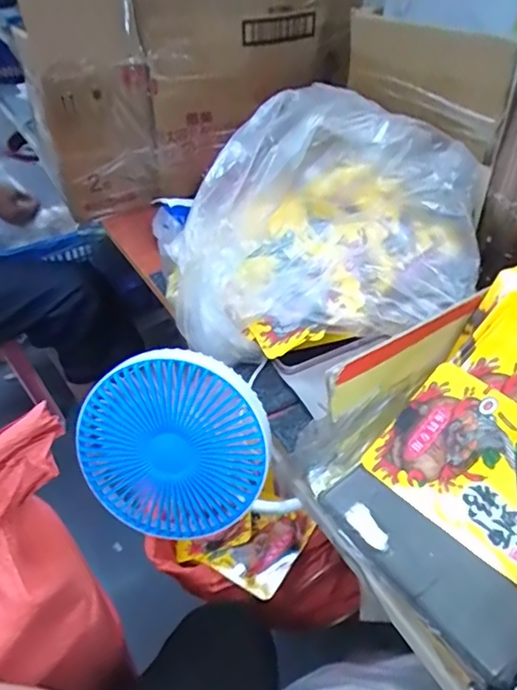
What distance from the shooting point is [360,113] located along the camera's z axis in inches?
22.16

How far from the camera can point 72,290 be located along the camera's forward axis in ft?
3.248

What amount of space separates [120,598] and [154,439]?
0.823m

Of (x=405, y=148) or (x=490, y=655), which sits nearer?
(x=490, y=655)

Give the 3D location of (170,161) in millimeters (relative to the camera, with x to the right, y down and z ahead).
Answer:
(-139, -289, 841)

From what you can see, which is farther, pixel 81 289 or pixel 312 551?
pixel 81 289

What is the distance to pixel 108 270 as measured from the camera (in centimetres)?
118.3

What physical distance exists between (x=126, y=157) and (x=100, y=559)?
0.806 m

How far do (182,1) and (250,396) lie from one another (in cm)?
57.6

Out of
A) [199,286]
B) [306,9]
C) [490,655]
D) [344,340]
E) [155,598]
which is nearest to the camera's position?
[490,655]

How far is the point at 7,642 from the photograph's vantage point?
14.61 inches

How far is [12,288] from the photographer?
1029 mm

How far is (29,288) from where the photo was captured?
1027mm

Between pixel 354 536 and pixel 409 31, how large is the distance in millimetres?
556

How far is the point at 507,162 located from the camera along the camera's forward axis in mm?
537

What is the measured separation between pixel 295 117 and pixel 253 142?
0.203 feet

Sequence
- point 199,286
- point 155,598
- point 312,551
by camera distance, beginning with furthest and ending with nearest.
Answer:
point 155,598
point 312,551
point 199,286

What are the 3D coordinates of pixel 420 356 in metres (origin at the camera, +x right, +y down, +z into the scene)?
(0.158, 0.011, 0.520)

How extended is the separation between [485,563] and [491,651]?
0.189 ft

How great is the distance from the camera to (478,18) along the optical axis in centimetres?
59.1

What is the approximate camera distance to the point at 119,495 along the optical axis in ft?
1.540

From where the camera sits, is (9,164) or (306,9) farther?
(9,164)

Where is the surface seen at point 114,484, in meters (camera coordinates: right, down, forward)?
(-0.126, 0.121, 0.465)
